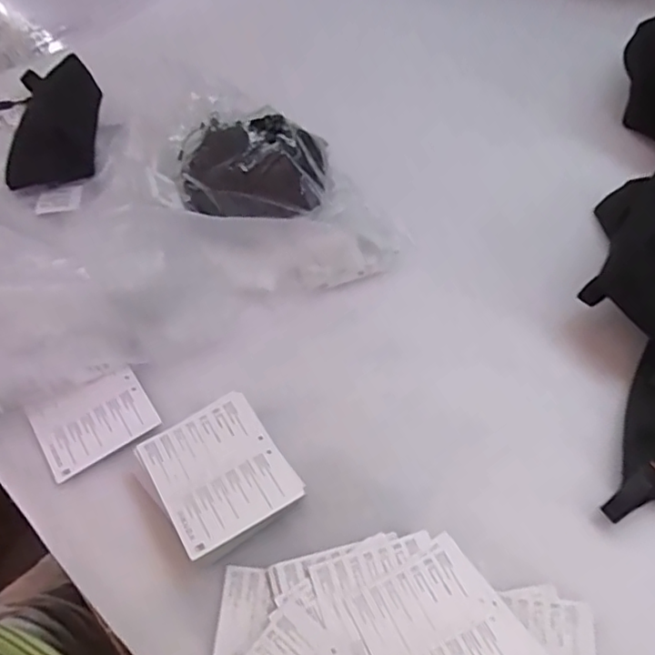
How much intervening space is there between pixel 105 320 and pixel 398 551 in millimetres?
285

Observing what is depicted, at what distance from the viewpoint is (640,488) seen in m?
0.45

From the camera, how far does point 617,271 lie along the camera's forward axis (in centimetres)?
53.0

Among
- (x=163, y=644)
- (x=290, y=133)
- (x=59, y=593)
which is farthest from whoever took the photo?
(x=290, y=133)

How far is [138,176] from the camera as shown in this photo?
1.856 ft

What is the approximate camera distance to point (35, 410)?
19.19 inches

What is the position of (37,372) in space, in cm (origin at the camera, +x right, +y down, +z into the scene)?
(-22.9, 3.6, 47.4)

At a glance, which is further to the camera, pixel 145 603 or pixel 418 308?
pixel 418 308

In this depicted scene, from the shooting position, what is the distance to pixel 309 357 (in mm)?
538

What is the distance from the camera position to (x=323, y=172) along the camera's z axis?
0.60m

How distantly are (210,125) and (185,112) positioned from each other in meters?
0.03

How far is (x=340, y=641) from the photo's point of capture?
393 mm

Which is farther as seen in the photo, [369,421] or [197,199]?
[197,199]

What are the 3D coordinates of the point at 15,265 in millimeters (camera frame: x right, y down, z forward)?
(-248, -49, 477)

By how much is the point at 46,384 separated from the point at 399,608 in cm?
32.0

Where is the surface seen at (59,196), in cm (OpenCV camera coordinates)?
(-26.0, -12.7, 58.6)

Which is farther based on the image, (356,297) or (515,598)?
(356,297)

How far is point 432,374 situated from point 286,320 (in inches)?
5.46

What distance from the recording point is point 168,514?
0.43 m

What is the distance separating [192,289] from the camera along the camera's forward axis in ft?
1.67

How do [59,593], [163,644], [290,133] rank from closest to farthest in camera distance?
[163,644] → [59,593] → [290,133]

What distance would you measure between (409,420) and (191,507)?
0.20 metres

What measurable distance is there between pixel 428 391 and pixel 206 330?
0.20m
